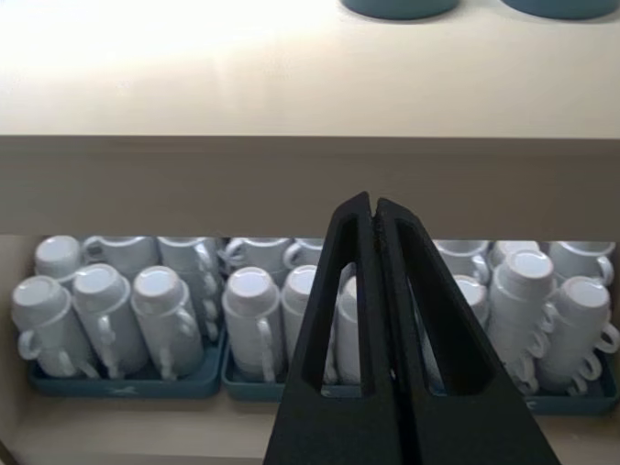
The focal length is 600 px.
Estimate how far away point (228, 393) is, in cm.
82.8
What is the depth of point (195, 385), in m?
0.821
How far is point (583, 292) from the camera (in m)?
0.736
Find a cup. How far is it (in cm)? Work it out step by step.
Position in the image: (98, 283)
Edges: (84, 328), (133, 314)
Size in pixels = √((133 - 84)² + (328 - 314)²) = 51 px
Real size ≈ 6.6 cm
Distance = focal length × real size / size in pixels = 600 × 6.6 / 51 = 77.6 cm
